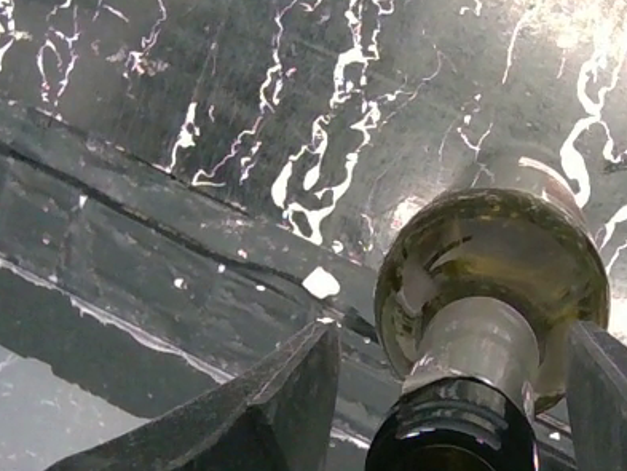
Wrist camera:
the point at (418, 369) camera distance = 5.4 inches
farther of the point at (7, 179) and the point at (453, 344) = the point at (7, 179)
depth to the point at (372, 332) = 16.5 inches
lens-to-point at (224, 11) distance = 16.1 inches
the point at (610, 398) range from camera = 3.9 inches
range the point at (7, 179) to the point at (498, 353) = 16.1 inches
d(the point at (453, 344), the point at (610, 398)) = 1.8 inches
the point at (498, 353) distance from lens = 5.4 inches
